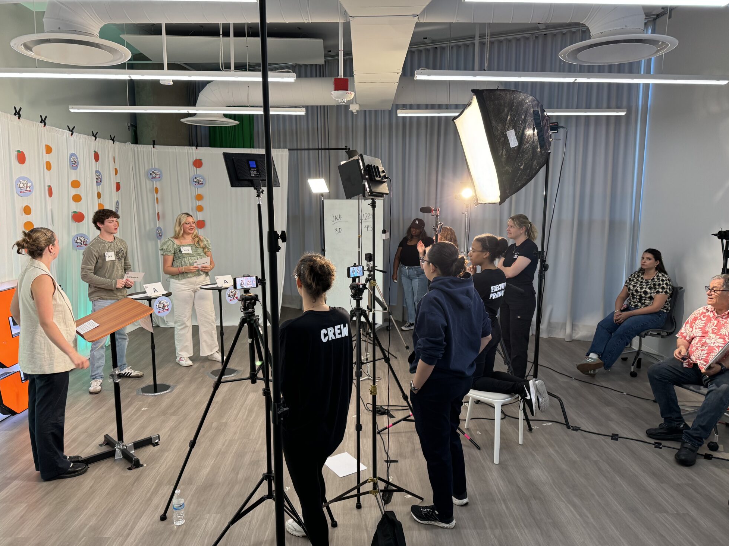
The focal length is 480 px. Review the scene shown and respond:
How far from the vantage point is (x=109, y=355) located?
494 cm

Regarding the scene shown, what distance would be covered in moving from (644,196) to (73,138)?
601 centimetres

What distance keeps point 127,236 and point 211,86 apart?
82.4 inches

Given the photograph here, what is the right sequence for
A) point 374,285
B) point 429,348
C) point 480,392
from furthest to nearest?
point 374,285, point 480,392, point 429,348

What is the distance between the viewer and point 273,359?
1091 millimetres

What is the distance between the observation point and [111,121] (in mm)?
5937

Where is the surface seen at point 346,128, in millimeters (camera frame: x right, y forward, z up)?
(-251, 6613, 1988)

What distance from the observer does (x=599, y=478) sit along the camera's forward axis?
2.76m

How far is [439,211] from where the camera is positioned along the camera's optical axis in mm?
5891

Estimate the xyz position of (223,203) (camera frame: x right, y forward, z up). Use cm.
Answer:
(-183, 625, 91)

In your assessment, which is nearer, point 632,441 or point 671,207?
point 632,441

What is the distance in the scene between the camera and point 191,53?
573 cm

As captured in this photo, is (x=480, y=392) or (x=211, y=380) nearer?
(x=480, y=392)

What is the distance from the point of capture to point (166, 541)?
2210 mm

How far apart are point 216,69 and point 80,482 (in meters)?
5.66

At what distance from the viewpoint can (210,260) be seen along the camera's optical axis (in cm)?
465

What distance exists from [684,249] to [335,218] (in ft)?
12.2

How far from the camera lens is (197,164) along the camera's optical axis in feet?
20.0

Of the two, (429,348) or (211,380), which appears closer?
(429,348)

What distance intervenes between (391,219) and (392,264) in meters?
0.64

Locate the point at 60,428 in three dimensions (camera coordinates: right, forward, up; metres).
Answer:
(-1.70, 2.68, -0.87)

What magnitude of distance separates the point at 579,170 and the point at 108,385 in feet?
17.4

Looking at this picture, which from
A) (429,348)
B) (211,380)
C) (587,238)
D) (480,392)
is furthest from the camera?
(587,238)
